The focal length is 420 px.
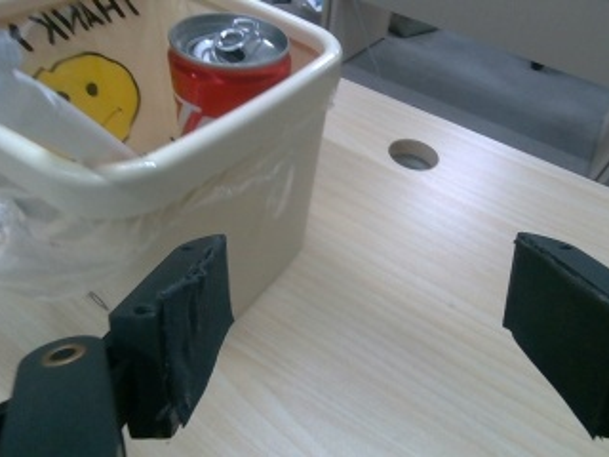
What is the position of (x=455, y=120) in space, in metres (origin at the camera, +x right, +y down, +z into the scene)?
(0.616, -0.437, 1.644)

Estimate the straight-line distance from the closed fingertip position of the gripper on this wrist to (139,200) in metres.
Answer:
0.076

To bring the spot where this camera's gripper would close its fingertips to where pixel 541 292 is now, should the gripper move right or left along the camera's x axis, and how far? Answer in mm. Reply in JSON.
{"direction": "right", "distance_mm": 33}

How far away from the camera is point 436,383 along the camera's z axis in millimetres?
244

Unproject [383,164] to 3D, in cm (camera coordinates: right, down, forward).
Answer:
(7.4, -6.0, 38.4)

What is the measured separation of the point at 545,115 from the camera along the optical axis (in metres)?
1.740

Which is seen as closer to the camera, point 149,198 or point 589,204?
point 149,198

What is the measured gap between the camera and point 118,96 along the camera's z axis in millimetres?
284

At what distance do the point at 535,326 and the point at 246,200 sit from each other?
0.130 meters

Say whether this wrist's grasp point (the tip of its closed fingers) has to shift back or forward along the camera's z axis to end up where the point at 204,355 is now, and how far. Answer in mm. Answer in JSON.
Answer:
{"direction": "back", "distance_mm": 28}

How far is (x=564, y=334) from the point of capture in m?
0.076

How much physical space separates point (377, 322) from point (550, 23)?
142.4 centimetres

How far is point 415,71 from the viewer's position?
190.3 centimetres

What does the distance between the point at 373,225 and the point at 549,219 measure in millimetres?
160

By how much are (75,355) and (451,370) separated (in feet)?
0.772

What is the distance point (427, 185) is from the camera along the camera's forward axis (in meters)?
0.368

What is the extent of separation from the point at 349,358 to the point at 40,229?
175 millimetres

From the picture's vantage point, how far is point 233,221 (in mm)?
190

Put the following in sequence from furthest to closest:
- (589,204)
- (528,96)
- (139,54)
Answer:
(528,96) → (589,204) → (139,54)

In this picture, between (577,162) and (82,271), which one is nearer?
(82,271)

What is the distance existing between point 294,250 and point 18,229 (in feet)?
0.525

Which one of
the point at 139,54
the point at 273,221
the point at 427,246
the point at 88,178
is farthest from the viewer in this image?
the point at 427,246

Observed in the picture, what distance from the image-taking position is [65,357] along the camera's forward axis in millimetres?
64

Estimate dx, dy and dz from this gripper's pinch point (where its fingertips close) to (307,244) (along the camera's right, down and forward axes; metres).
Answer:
(-0.013, 0.006, 0.199)

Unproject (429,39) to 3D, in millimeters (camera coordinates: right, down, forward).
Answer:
(669, -1015, 2170)

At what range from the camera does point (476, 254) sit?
317 millimetres
